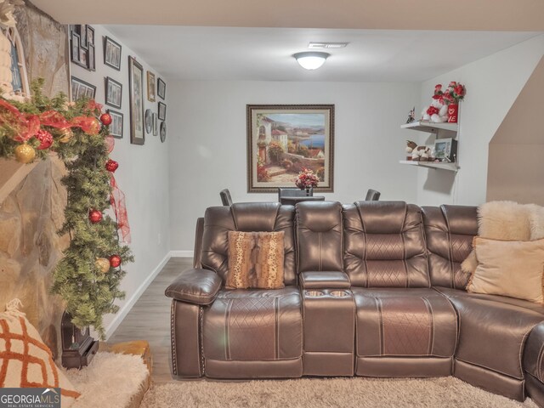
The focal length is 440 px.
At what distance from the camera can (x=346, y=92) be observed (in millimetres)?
6137

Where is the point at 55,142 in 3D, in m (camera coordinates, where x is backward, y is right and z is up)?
(-1.70, -0.83, 0.24)

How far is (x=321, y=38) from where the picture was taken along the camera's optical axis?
144 inches

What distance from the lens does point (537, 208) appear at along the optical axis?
3.14 metres

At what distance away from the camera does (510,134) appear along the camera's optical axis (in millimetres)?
4137

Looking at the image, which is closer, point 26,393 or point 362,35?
point 26,393

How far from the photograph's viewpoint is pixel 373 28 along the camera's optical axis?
2658mm

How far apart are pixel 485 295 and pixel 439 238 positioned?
538 mm

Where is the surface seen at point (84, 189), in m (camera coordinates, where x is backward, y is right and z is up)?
(-2.07, -0.88, 0.07)

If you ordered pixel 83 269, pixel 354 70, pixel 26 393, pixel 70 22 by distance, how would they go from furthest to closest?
pixel 354 70 > pixel 70 22 > pixel 83 269 > pixel 26 393

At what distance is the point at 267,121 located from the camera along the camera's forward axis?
20.1 feet

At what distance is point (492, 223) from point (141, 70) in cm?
353

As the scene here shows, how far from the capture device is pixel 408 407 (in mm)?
2496

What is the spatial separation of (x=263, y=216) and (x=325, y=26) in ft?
4.66

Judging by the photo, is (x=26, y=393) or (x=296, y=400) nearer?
(x=26, y=393)

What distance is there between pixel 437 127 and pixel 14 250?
458 centimetres

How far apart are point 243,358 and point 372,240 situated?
1282 millimetres

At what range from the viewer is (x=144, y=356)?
8.67 ft

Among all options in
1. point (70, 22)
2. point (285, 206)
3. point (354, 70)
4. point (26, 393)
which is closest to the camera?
point (26, 393)

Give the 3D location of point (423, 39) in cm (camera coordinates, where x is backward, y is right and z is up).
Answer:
(-367, 126, 136)

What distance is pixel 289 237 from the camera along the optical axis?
3352 mm

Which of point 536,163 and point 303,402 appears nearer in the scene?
point 303,402

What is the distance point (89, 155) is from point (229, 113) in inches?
162
